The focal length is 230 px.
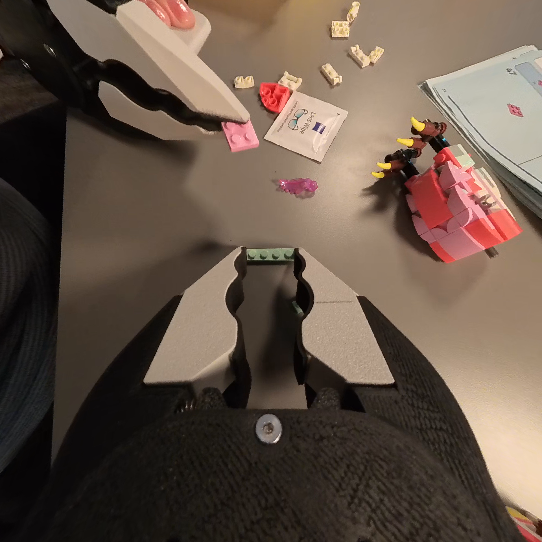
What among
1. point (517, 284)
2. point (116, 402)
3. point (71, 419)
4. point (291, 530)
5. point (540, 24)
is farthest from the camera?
point (540, 24)

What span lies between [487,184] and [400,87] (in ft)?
0.390

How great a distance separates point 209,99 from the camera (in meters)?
0.114

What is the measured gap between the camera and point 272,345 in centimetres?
13.9

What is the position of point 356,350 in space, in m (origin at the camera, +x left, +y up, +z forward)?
(-0.027, -0.025, 0.072)

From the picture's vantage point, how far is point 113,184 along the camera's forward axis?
17.0 cm

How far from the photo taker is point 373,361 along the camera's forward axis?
0.068m

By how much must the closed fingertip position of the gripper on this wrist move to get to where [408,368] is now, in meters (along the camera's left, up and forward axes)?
(-0.041, -0.042, -0.087)

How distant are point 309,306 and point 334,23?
27.8cm

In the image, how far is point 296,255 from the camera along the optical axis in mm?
125

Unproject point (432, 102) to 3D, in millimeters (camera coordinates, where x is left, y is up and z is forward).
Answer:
(-139, 145, 196)

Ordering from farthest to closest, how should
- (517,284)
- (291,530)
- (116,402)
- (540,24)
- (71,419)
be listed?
(540,24)
(517,284)
(71,419)
(116,402)
(291,530)

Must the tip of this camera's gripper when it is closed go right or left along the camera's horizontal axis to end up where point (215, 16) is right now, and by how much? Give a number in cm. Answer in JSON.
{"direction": "left", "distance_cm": 5.4}

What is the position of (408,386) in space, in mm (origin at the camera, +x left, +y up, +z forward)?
(-38, -31, 62)

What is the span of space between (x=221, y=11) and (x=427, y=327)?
339mm

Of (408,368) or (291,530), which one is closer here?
(291,530)

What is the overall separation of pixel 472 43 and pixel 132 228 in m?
0.348

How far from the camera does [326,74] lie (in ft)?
0.658

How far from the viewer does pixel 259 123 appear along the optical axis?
0.187 m

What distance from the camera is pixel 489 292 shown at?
14.9 cm

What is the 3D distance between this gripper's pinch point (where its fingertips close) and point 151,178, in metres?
0.107

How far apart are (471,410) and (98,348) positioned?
221 mm

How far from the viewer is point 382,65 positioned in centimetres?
20.7

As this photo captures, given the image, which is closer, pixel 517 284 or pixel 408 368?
pixel 408 368

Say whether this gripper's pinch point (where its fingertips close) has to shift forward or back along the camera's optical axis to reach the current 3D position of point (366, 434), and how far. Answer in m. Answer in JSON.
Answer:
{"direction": "back", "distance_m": 0.104}

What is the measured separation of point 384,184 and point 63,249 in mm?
233

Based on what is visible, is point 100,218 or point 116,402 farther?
point 100,218
